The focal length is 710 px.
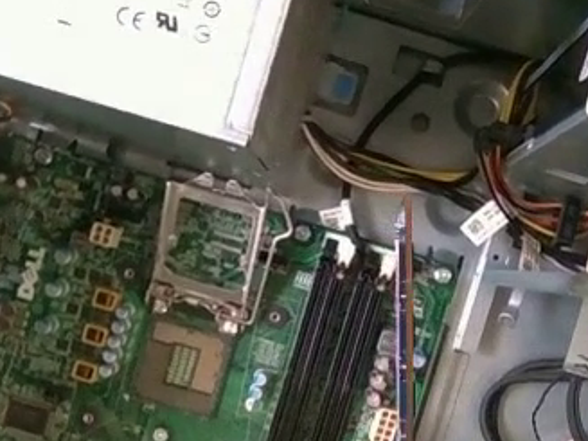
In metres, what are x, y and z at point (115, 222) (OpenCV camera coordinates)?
(-0.086, 0.002, 0.359)

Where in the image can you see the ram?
(401,353)

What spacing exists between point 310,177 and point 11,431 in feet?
0.64

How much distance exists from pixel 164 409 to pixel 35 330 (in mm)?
74

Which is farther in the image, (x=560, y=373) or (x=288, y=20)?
(x=560, y=373)

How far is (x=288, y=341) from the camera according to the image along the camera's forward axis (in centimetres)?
35.1

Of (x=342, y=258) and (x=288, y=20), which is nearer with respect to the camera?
(x=288, y=20)

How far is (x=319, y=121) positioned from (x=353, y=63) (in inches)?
1.33

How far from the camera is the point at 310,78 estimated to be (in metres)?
0.32

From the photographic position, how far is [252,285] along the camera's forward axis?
0.35m

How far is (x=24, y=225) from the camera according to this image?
363 millimetres

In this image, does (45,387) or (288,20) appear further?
(45,387)

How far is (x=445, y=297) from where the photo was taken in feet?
1.14

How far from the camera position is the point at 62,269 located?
360 mm

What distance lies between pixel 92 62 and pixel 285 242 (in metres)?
0.16

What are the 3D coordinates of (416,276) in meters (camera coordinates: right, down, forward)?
(0.061, 0.028, 0.348)

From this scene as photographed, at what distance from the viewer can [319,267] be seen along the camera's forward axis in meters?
0.34

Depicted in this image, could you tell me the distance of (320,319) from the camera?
13.57 inches
